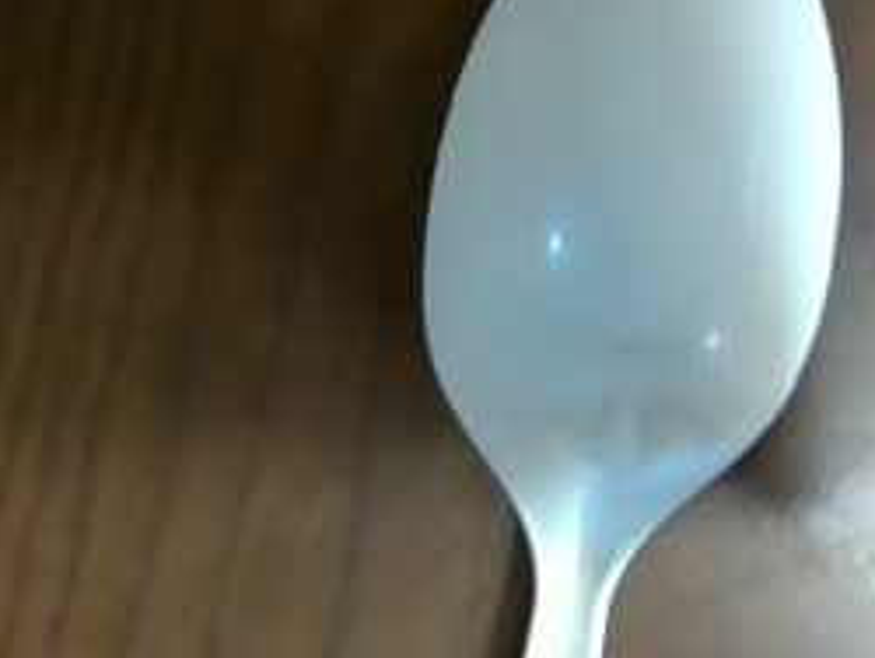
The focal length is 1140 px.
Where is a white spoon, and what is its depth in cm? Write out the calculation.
Position in the image: (617, 267)
Opposite edges: (449, 404), (785, 404)
Span in the image = 785 - 449 = 336 px
Physical span: about 3.3 cm
Depth = focal length * physical span / span in the image = 1140 * 3.3 / 336 = 11.2 cm
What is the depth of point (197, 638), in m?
0.13
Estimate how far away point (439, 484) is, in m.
0.12
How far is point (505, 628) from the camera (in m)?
0.12
